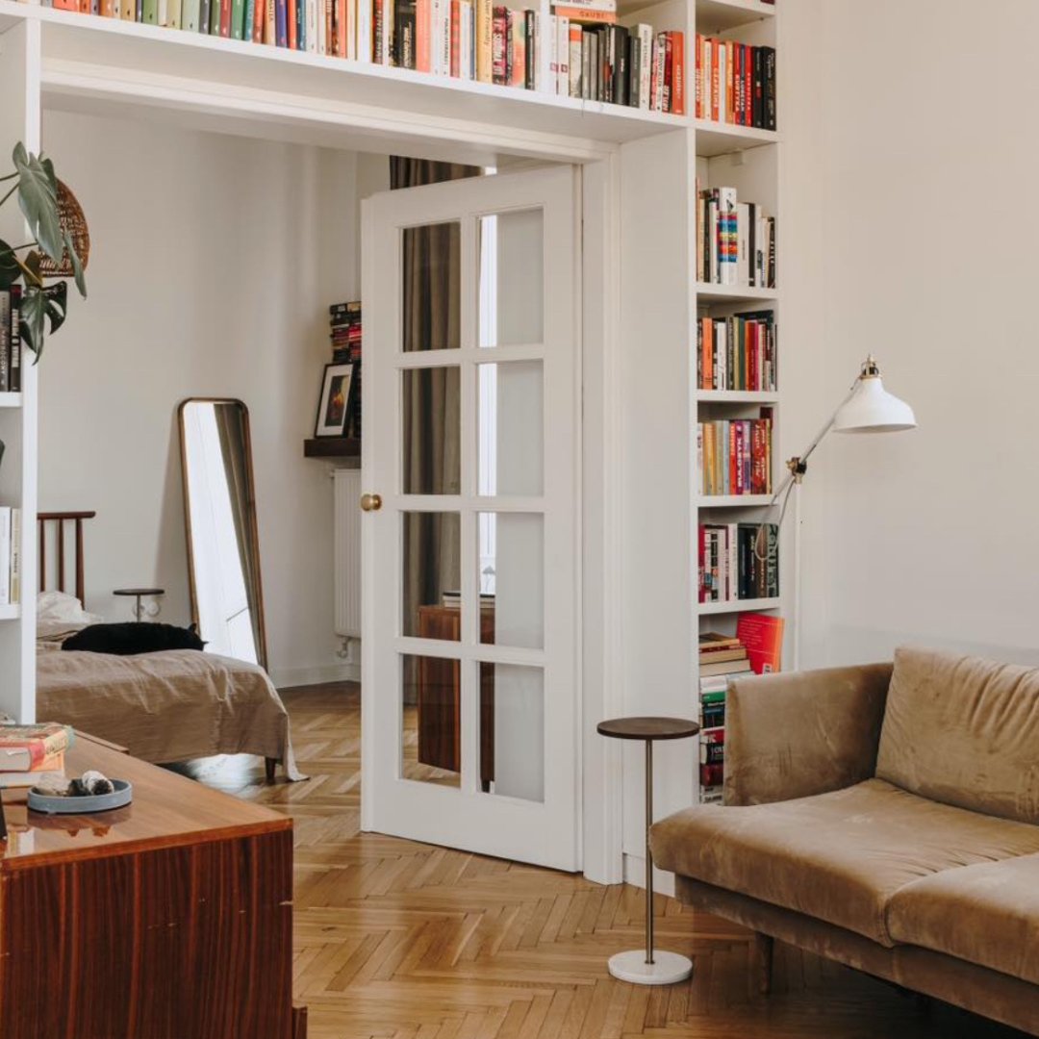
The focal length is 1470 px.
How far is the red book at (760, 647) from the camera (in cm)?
435.9
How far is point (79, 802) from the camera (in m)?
2.264
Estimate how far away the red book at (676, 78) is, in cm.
423.8
